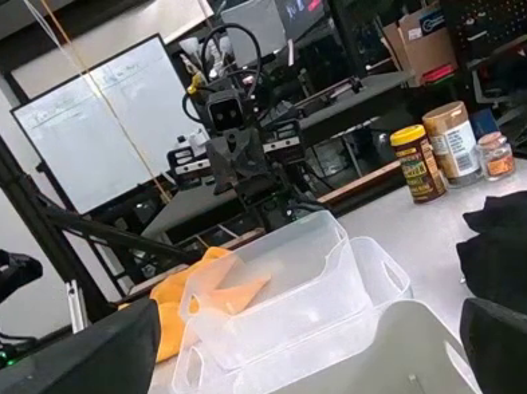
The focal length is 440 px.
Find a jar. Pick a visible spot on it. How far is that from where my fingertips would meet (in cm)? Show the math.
Where the fingertips would meet: pixel (316, 317), depth ≈ 10.9 cm
Jar: pixel (494, 146), depth ≈ 59.0 cm
Ahead = object depth - fingertip depth = 59.0 - 10.9 = 48.1 cm
Right of the fingertips ≈ 28.9 cm
Down from the fingertips ≈ -15.0 cm
Total distance = sqrt(ahead^2 + right^2 + down^2) = sqrt(48.1^2 + 28.9^2 + (-15.0)^2) = 58.1 cm
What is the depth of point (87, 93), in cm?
207.4
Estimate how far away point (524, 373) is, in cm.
8.3
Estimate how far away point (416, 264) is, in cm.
49.4
